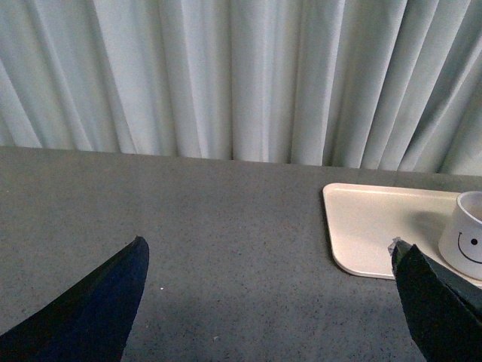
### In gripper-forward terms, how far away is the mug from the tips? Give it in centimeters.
21.8

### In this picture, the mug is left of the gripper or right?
right

